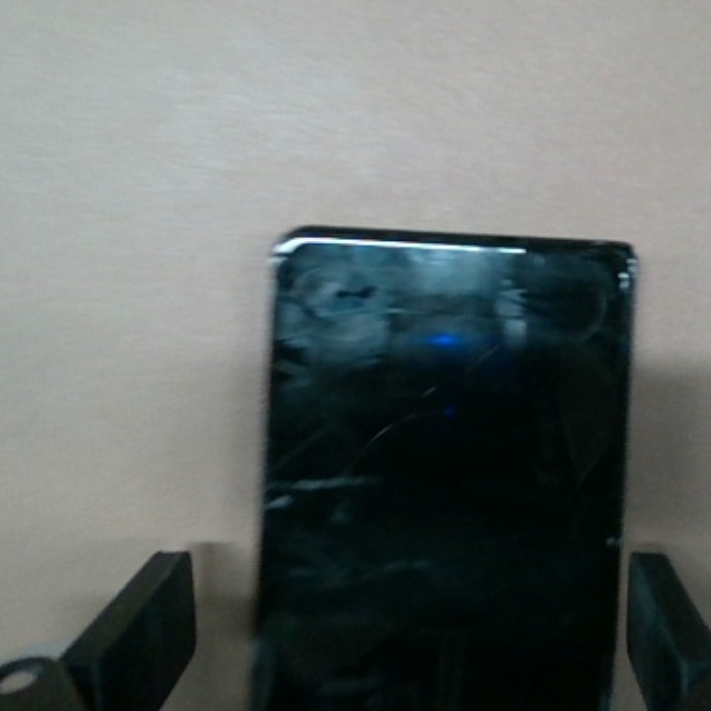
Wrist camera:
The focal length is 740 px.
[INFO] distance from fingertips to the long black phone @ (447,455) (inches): 1.5
